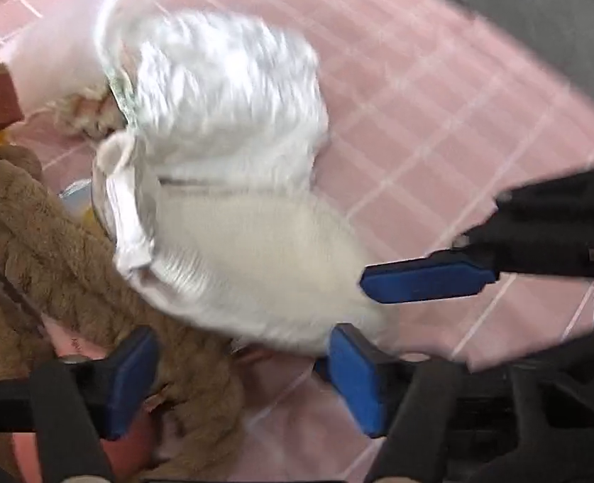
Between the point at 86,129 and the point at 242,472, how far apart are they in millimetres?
210

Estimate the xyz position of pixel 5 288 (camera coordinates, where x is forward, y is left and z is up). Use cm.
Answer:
(21.4, 13.1, -2.3)

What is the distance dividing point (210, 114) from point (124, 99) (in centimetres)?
4.7

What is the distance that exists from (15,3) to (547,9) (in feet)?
4.478

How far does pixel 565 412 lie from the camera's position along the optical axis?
0.279 ft

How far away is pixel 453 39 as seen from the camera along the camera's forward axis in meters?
0.404

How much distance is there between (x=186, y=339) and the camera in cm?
18.6

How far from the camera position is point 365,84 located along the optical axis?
360 millimetres

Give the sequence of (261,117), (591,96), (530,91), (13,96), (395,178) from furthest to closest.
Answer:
(591,96) → (530,91) → (395,178) → (261,117) → (13,96)

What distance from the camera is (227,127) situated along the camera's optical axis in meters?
0.279

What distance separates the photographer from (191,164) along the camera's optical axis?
0.278 m

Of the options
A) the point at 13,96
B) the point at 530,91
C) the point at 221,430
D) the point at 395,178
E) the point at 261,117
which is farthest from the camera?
the point at 530,91

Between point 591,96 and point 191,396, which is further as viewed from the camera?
point 591,96

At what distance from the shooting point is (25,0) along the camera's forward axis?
368 mm

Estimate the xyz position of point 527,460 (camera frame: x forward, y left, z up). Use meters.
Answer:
(0.066, -0.033, -0.031)

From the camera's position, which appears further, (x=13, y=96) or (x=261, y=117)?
(x=261, y=117)

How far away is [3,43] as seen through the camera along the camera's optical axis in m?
0.338

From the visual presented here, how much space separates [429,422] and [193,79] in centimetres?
22.9

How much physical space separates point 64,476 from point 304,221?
20.1cm

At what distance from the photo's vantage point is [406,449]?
0.073 metres

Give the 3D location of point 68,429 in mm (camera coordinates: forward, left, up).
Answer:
(74, 35, -30)

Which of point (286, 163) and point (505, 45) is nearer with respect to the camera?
point (286, 163)

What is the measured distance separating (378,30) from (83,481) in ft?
1.308
